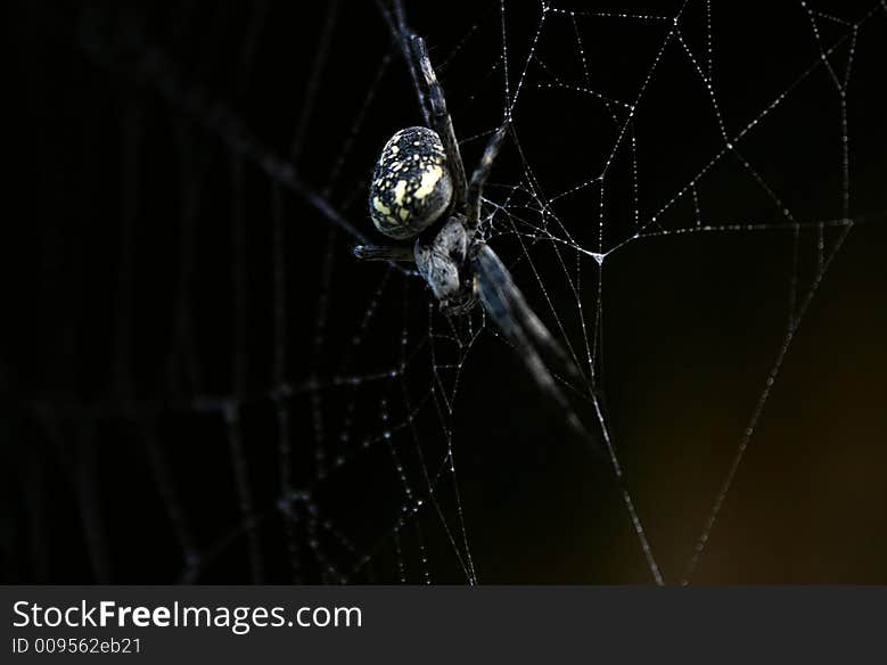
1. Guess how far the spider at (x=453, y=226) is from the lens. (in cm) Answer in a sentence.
The camera sees the spider at (x=453, y=226) at a depth of 10.4 cm.
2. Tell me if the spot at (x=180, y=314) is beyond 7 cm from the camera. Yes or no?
yes
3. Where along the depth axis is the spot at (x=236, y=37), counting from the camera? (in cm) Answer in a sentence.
Seen from the camera, the spot at (x=236, y=37) lies at a depth of 12.8 cm.
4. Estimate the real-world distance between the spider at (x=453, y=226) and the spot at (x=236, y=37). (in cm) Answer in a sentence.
The spot at (x=236, y=37) lies at a distance from the spider at (x=453, y=226) of about 3.9 cm.
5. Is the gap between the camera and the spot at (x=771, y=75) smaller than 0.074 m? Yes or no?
no
